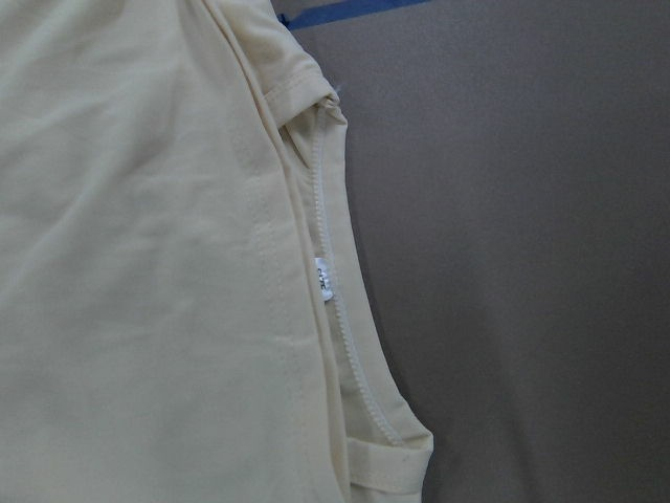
Input: Is point (x=179, y=437) in excess of 10 centimetres from the lens?
Output: yes
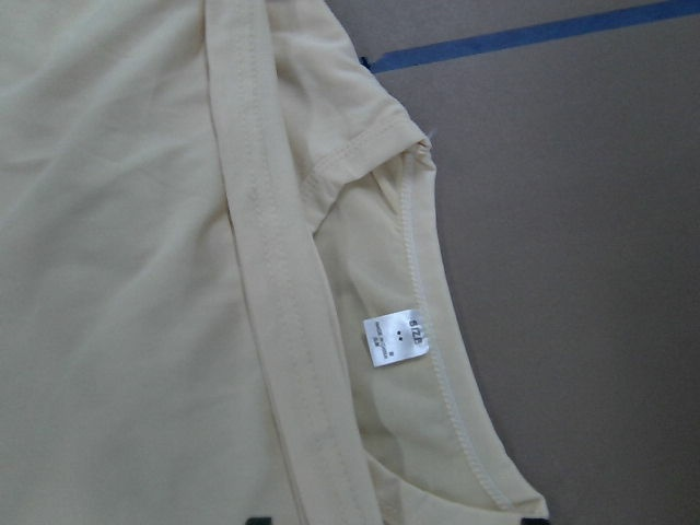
Input: Is point (x=555, y=263) in excess of 60 centimetres from the lens?
Output: no
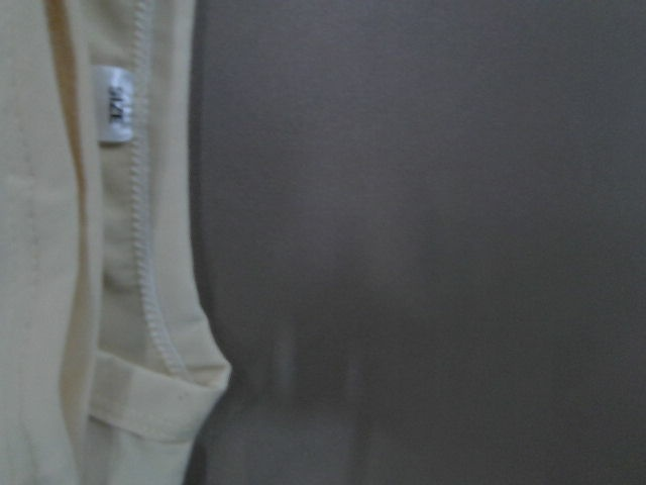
Input: Is point (x=111, y=383) in excess of 30 centimetres from the lens?
Output: no
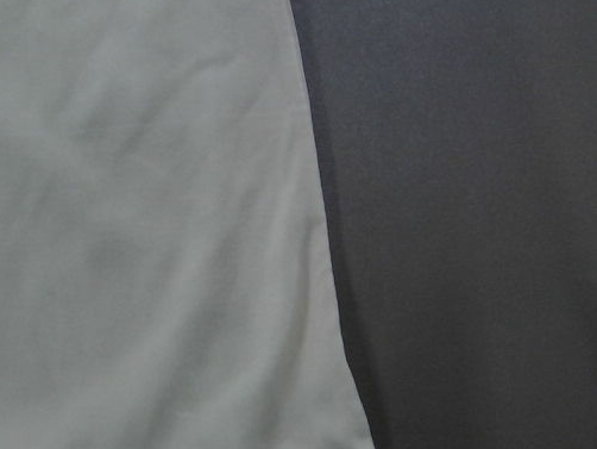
Input: Is point (x=309, y=105) in excess of 30 centimetres from the lens?
Output: no
